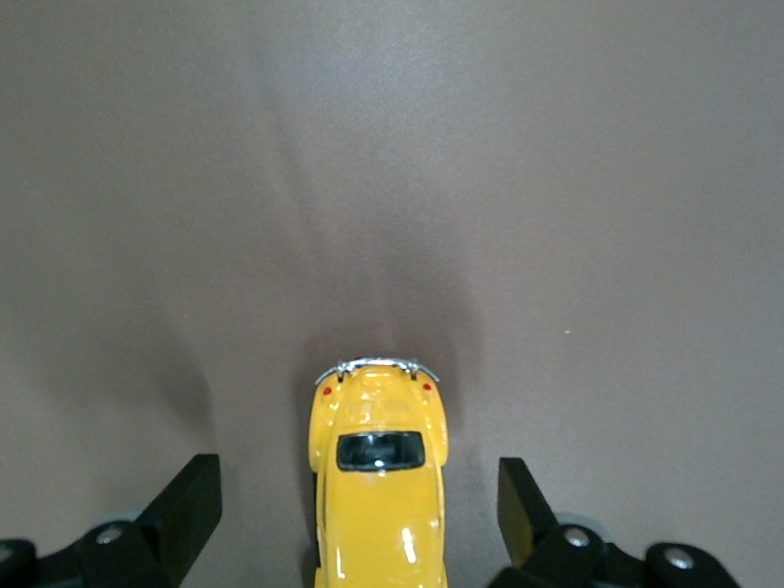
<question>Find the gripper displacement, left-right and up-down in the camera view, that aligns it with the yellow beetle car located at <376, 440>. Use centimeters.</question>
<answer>right by 0.5 and up by 1.9</answer>
